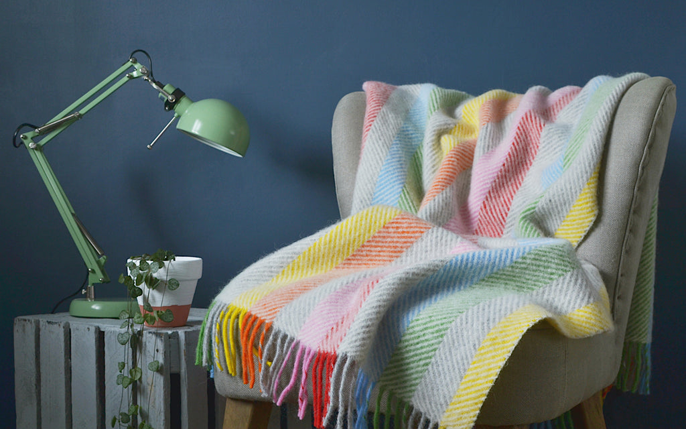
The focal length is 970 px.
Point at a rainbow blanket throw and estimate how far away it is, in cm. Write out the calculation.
Position in the image: (429, 259)
Endpoints: (264, 393), (641, 77)
Span in the image = √((641 - 264)² + (393 - 77)²) = 492 px
Actual span ≈ 76.9 cm
Distance from the camera = focal length × actual span / span in the image = 970 × 76.9 / 492 = 151.6 cm
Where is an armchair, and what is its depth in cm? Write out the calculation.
Position in the image: (609, 249)
Endpoints: (225, 424), (674, 108)
Span in the image = √((674 - 225)² + (424 - 108)²) = 549 px
Actual span ≈ 90.2 cm
Distance from the camera = focal length × actual span / span in the image = 970 × 90.2 / 549 = 159.4 cm
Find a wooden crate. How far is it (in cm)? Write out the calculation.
Position in the image: (90, 374)
Endpoints: (15, 366), (212, 384)
Span in the image = √((212 - 15)² + (384 - 366)²) = 198 px
Actual span ≈ 37.6 cm
Distance from the camera = focal length × actual span / span in the image = 970 × 37.6 / 198 = 184.2 cm
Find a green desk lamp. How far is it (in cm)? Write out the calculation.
Position in the image: (190, 121)
Endpoints: (70, 313), (179, 90)
Span in the image = √((179 - 70)² + (313 - 90)²) = 248 px
Actual span ≈ 50.7 cm
Distance from the camera = focal length × actual span / span in the image = 970 × 50.7 / 248 = 198.3 cm
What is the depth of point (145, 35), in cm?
226.7
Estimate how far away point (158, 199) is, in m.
2.277
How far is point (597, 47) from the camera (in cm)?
202.2
